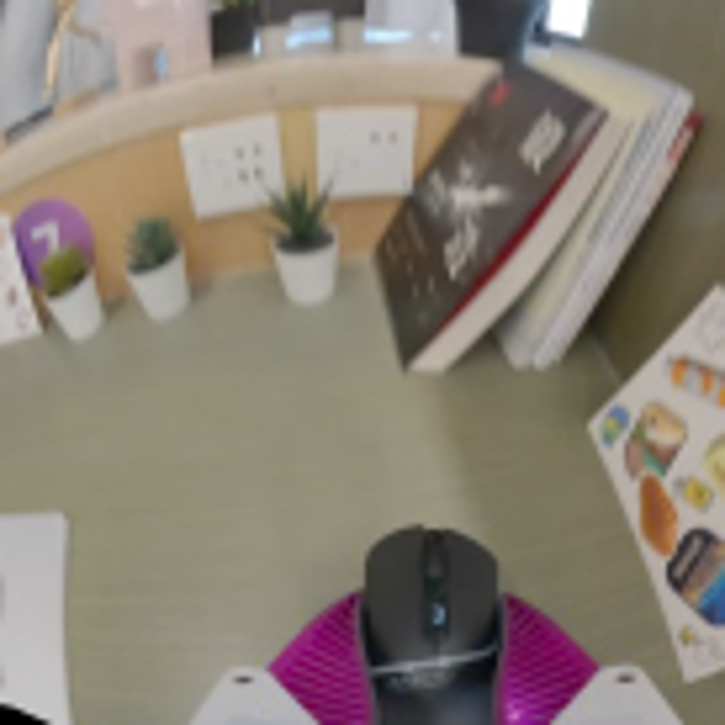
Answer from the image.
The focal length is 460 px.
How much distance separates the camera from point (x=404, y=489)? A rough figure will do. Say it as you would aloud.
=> twenty-nine centimetres
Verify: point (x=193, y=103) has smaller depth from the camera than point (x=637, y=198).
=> no
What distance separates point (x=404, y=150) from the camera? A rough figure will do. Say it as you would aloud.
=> thirty-nine centimetres
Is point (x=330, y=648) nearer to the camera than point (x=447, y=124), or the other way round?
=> point (x=330, y=648)
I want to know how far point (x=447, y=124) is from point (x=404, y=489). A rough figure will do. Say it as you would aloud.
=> thirty-two centimetres
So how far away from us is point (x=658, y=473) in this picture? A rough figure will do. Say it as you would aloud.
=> twenty-four centimetres
